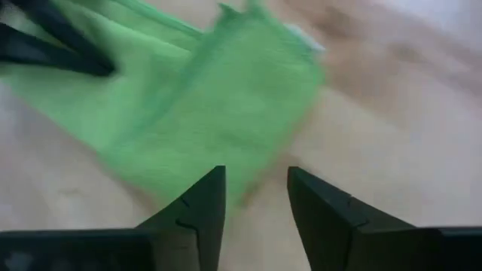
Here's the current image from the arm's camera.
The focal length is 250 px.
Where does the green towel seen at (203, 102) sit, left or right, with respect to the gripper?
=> left
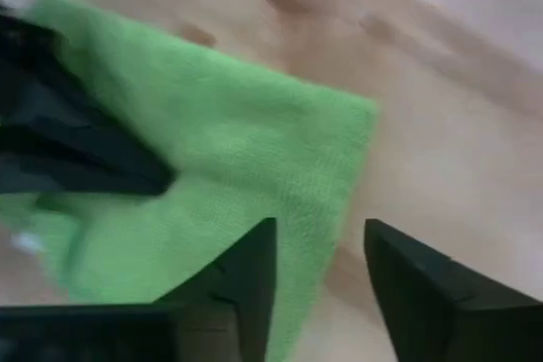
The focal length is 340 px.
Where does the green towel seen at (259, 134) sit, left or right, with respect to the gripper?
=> left
